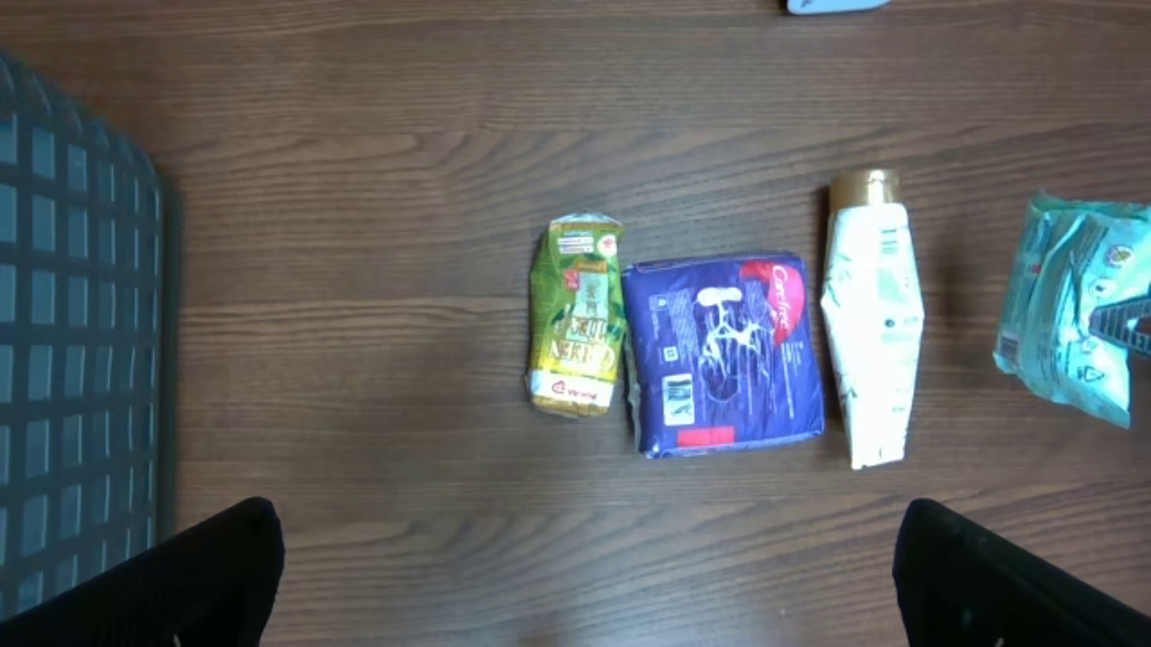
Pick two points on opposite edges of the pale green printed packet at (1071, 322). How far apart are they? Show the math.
Actual size ≈ 12.1 cm
Edge pixels: (1060, 403), (1088, 202)
Apparent size = √((1088 − 1060)² + (403 − 202)²) = 203 px
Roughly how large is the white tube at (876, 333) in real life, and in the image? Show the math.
Actual size ≈ 20.8 cm
Edge pixels: (849, 173), (898, 458)
Apparent size = √((898 − 849)² + (458 − 173)²) = 289 px
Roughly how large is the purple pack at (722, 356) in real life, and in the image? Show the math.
Actual size ≈ 12.5 cm
Edge pixels: (713, 258), (731, 450)
Apparent size = √((731 − 713)² + (450 − 258)²) = 193 px
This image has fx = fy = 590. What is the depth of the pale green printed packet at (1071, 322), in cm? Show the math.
Depth = focal length × actual size ÷ apparent size = 590 × 12.1 ÷ 203 = 35.2 cm
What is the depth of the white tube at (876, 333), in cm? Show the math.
Depth = focal length × actual size ÷ apparent size = 590 × 20.8 ÷ 289 = 42.5 cm
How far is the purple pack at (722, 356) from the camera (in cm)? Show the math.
Depth = focal length × actual size ÷ apparent size = 590 × 12.5 ÷ 193 = 38.2 cm
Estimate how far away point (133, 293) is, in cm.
35.3
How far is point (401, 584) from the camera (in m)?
0.42
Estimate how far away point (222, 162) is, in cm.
42.7
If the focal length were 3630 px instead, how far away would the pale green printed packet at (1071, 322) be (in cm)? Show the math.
Depth = focal length × actual size ÷ apparent size = 3630 × 12.1 ÷ 203 = 216.4 cm
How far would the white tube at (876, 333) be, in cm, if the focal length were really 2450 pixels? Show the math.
Depth = focal length × actual size ÷ apparent size = 2450 × 20.8 ÷ 289 = 176.3 cm
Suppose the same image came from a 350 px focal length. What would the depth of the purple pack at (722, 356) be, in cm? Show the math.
Depth = focal length × actual size ÷ apparent size = 350 × 12.5 ÷ 193 = 22.7 cm
